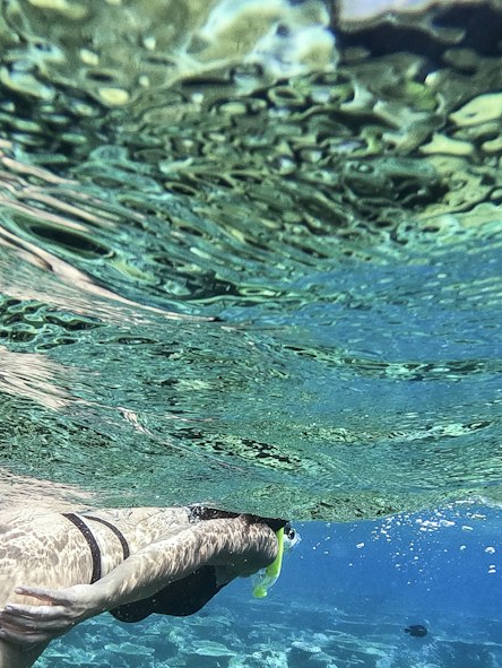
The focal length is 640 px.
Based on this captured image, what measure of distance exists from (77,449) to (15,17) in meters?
7.52

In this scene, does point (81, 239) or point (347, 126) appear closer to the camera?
point (347, 126)

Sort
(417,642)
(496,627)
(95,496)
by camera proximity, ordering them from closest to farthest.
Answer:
1. (95,496)
2. (417,642)
3. (496,627)

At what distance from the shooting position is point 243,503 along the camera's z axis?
14.6m

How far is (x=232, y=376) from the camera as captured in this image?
7899mm

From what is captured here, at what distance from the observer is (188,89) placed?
13.8 feet

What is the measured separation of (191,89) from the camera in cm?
421

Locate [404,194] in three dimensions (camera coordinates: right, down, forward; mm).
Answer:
(1074, -892, 5137)

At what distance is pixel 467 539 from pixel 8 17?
4274 cm

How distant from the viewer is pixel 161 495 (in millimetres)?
13686

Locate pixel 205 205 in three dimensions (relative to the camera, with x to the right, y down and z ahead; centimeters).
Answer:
(-36, -86, 511)

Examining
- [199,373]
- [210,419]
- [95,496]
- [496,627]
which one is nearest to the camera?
[199,373]

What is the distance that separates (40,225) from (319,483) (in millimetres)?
9230

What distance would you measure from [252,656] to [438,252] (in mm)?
14966

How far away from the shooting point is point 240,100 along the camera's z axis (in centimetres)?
431

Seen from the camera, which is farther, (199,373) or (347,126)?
(199,373)

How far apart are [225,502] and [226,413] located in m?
6.00

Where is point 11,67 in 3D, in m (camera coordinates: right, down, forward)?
(-1.37, -1.41, 3.99)

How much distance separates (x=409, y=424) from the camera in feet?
32.1

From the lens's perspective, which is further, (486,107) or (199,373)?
(199,373)

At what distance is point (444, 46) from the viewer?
164 inches

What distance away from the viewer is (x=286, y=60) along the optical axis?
4.11 m

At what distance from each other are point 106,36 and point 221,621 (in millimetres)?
28011
